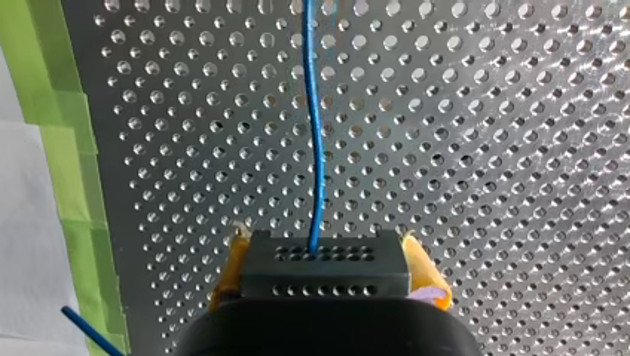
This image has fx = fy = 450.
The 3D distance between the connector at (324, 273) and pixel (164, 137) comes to 0.252 m.
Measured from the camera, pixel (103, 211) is 0.365 m away.
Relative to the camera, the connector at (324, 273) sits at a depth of 0.114 m.
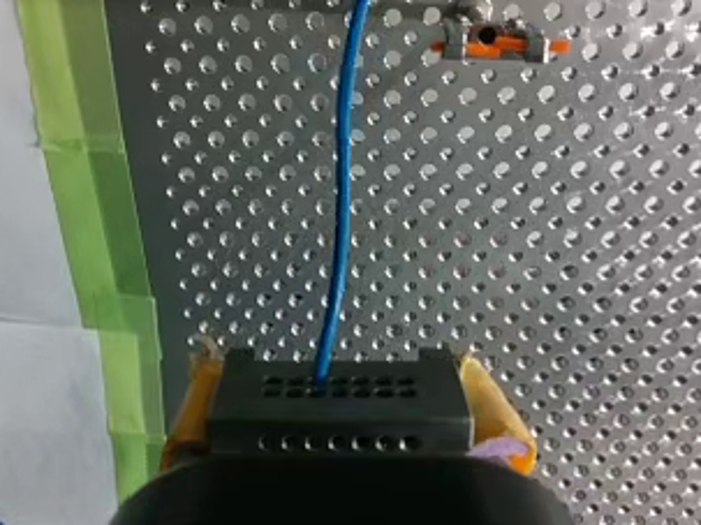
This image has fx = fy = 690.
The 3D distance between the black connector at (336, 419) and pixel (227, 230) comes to 0.315 m.
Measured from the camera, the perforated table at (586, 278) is 0.406 m away.
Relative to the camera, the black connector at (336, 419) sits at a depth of 0.113 m.
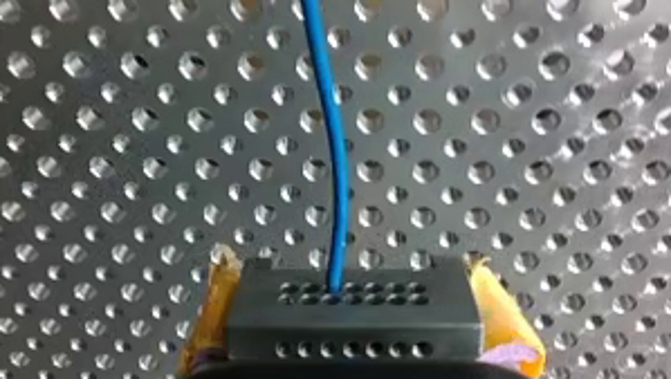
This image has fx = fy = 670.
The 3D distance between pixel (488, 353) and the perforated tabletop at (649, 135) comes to 0.146 m.
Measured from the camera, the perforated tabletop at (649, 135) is 0.232 m away.
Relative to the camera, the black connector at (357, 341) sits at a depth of 0.114 m.
